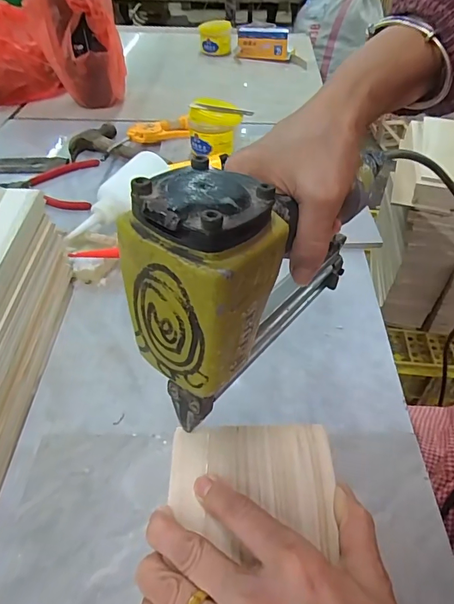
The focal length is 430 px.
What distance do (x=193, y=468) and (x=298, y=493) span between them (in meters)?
0.07

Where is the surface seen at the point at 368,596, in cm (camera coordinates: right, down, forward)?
(6.3, 13.0, 19.3)

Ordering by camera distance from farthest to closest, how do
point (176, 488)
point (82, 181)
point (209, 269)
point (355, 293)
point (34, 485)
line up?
point (82, 181) → point (355, 293) → point (34, 485) → point (176, 488) → point (209, 269)

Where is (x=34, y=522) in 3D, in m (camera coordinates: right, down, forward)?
(-0.132, 0.152, 0.309)

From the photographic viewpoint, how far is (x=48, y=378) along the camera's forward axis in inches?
15.91

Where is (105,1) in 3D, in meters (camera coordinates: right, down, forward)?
(-0.201, -0.500, 0.704)

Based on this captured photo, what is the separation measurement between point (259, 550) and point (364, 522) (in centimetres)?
6.6

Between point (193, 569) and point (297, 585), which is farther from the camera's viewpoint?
point (193, 569)

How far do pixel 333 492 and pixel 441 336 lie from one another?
0.78 meters

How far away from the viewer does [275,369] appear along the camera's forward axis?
0.40 meters

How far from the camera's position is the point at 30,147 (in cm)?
74.2

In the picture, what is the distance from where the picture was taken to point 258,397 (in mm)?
380

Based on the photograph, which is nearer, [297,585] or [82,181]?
[297,585]

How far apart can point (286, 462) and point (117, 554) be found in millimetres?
132

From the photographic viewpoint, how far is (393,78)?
9.34 inches

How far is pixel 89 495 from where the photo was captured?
1.058ft

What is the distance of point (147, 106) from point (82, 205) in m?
0.41

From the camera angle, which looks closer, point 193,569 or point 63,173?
point 193,569

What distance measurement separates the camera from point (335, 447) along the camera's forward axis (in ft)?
1.12

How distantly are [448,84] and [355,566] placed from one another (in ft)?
0.90

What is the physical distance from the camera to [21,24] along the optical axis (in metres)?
0.87

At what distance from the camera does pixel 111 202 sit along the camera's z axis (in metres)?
0.52

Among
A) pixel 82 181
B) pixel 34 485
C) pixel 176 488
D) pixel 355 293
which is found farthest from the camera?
pixel 82 181
